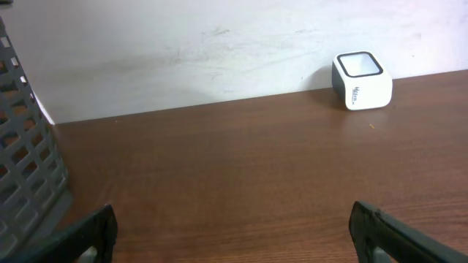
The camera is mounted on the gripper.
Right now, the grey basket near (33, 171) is 32 centimeters from the gripper tips.
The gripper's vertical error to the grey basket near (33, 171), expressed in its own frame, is 10 centimeters down.
